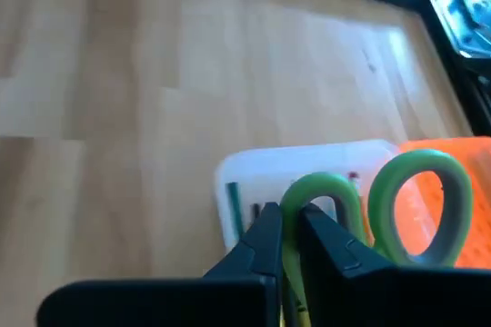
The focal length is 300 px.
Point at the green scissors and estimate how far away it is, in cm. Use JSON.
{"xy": [319, 184], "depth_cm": 9.9}
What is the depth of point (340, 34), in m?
0.30
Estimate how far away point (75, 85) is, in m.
0.19
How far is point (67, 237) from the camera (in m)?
0.15
